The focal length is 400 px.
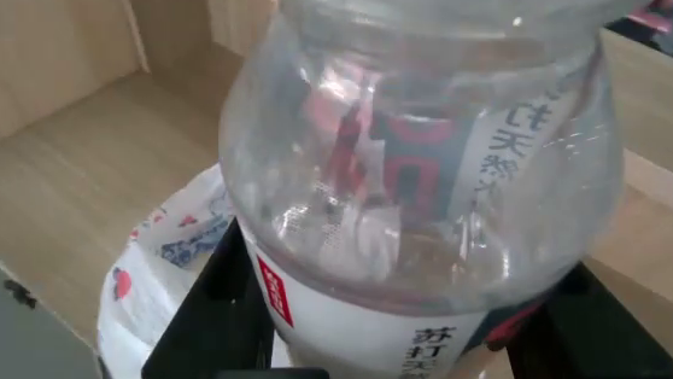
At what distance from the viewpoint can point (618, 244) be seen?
1.673 feet

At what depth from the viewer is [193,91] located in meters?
0.68

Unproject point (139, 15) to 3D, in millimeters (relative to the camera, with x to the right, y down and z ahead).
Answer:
(-302, -267, 612)

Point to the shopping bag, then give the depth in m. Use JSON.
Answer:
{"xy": [163, 285], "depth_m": 0.358}

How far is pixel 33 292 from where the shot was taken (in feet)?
1.42

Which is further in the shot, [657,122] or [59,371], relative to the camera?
[59,371]

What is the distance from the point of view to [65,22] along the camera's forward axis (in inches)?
21.46

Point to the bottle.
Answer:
(423, 188)

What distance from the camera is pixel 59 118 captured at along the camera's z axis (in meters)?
0.60

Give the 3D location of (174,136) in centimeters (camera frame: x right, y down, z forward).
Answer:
(-24.9, -8.0, 61.0)

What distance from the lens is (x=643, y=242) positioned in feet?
1.60

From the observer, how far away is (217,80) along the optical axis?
711 mm

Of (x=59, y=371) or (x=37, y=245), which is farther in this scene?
(x=59, y=371)

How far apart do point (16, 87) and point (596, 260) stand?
0.83 m

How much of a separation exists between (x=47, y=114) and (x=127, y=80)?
0.432ft

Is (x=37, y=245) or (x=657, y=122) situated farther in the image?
(x=37, y=245)

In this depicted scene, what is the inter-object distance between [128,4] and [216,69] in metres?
0.17

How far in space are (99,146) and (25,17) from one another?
0.18 metres

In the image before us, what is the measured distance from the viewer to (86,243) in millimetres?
479
